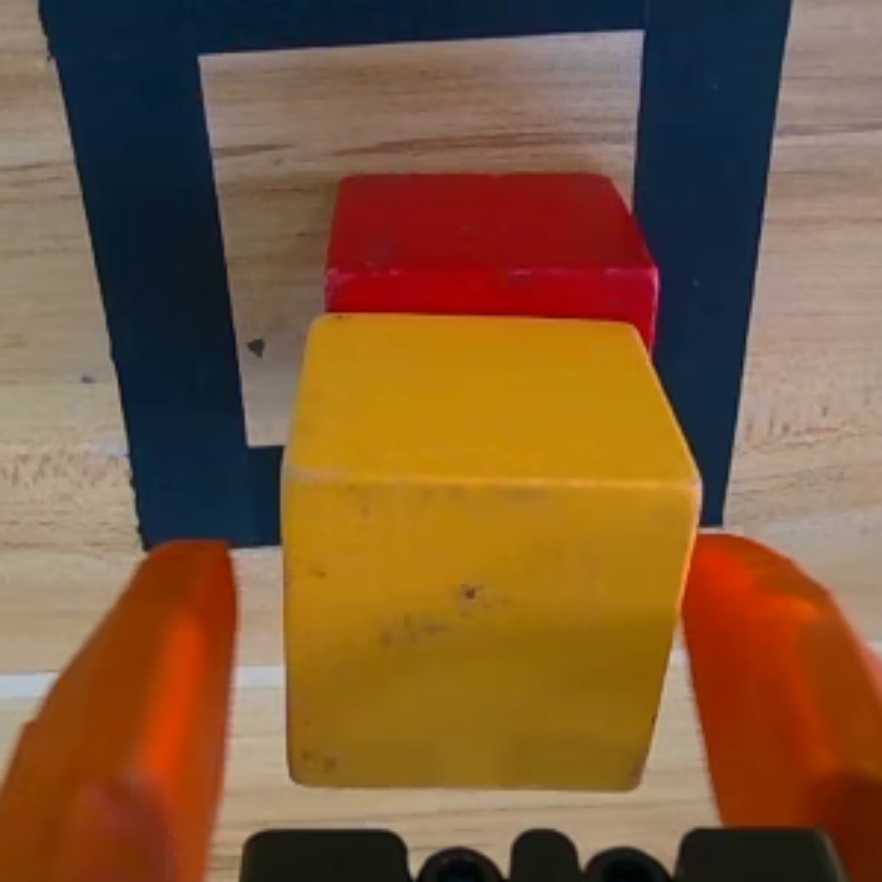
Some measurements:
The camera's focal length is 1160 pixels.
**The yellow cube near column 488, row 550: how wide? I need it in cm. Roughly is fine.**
About 4 cm, judging by the image.

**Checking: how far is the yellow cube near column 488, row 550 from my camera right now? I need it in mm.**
The depth is 109 mm.

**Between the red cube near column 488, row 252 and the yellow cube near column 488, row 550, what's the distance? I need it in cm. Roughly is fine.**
approx 5 cm

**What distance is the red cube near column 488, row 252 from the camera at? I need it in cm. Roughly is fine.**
14 cm.

